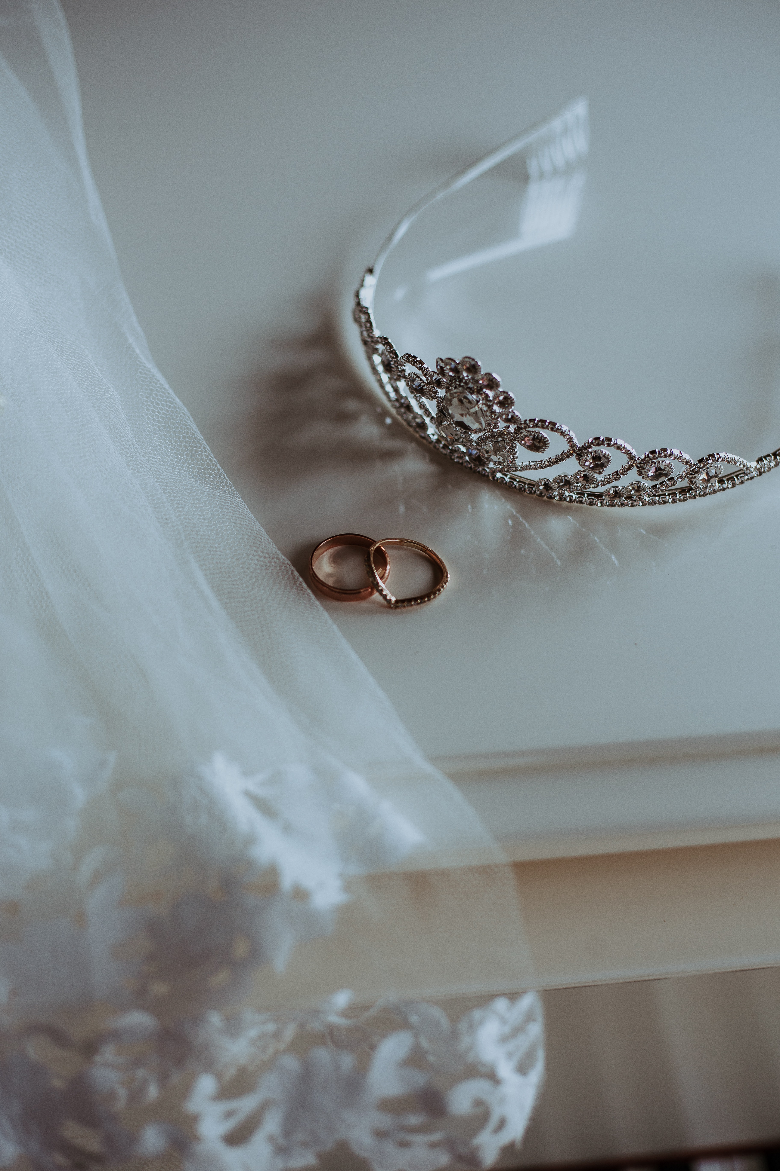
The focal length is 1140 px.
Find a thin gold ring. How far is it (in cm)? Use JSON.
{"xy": [380, 577], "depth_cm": 27.7}
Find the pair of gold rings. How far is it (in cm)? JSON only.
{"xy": [375, 569], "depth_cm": 27.7}
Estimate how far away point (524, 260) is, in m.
0.38
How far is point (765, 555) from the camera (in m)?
0.29
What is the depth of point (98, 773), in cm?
22.5
